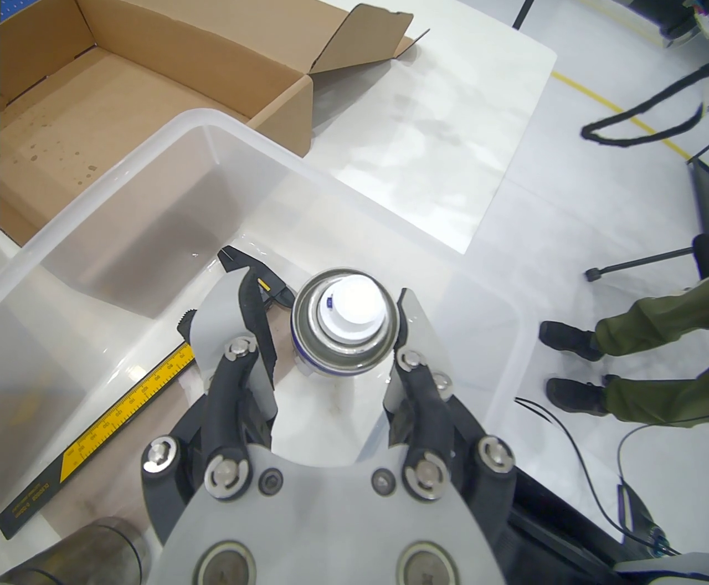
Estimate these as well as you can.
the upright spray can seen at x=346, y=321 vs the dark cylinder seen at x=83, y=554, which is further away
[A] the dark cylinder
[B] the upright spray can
A
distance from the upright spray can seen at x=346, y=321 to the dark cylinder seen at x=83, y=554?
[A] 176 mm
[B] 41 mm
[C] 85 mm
A
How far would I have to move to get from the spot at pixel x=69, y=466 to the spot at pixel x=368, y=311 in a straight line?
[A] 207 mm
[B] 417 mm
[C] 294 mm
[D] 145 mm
A
